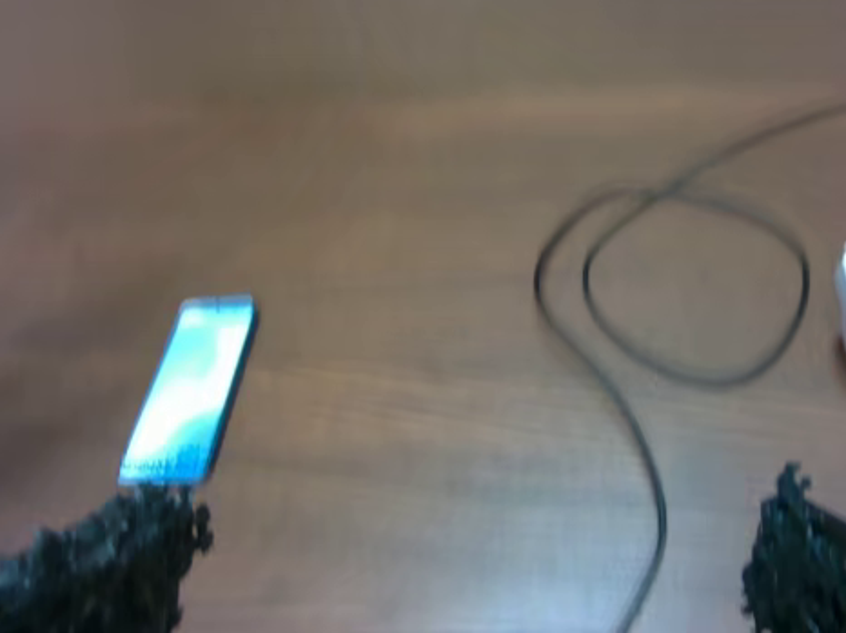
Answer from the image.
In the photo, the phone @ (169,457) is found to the left of the gripper.
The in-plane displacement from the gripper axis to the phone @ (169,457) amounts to 23.6 cm to the left and 22.0 cm down.
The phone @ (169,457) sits 44.5 cm from the camera.
